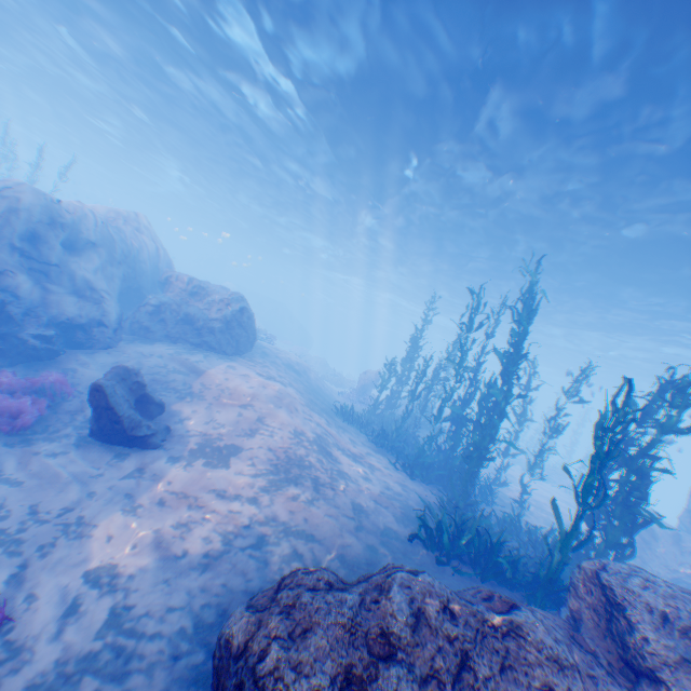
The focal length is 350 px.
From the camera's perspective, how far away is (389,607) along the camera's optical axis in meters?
3.52

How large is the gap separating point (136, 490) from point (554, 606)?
7.99 metres

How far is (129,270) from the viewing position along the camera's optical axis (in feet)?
52.4

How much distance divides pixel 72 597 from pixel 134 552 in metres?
0.86

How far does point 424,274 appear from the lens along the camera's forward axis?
32031mm

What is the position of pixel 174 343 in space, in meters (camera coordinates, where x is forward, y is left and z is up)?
(13.78, 6.83, 0.06)

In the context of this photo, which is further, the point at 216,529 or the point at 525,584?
the point at 525,584

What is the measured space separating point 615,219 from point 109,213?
23.1 m

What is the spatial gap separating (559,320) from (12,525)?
1311 inches

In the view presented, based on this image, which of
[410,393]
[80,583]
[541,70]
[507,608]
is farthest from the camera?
[410,393]

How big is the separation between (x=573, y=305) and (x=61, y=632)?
96.0 ft

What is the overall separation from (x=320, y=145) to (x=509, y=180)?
32.2 ft

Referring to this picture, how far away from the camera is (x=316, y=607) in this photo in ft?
11.3

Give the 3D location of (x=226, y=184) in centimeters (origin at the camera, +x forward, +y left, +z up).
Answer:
(3064, 1058, 1431)

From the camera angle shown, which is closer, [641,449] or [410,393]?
[641,449]

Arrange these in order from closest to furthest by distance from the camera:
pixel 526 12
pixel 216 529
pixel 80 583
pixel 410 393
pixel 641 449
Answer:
pixel 80 583 → pixel 216 529 → pixel 641 449 → pixel 526 12 → pixel 410 393

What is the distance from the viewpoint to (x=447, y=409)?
33.3 m

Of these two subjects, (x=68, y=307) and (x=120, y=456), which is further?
(x=68, y=307)

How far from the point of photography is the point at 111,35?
55.0 feet

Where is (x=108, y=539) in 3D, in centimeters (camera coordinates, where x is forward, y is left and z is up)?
(570, 391, -320)

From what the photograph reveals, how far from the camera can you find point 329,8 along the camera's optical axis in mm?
10820

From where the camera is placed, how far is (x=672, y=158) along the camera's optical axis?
430 inches

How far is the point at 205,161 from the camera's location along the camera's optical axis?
2748 centimetres
